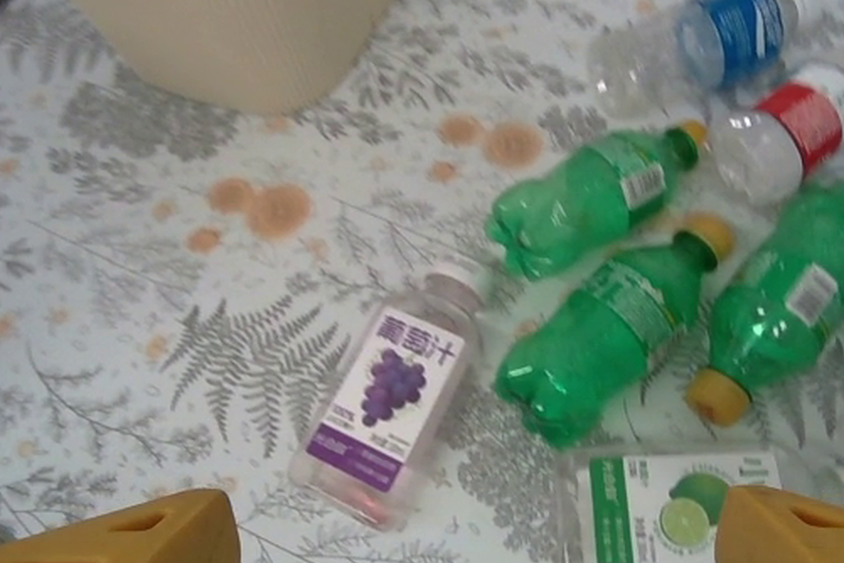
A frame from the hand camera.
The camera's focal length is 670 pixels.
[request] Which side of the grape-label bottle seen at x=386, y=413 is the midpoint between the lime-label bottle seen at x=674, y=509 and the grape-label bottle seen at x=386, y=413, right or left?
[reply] right
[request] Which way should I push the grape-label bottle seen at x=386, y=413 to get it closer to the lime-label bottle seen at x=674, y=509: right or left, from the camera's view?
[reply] right
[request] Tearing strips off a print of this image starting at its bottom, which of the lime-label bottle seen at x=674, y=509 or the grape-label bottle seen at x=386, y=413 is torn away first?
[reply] the lime-label bottle
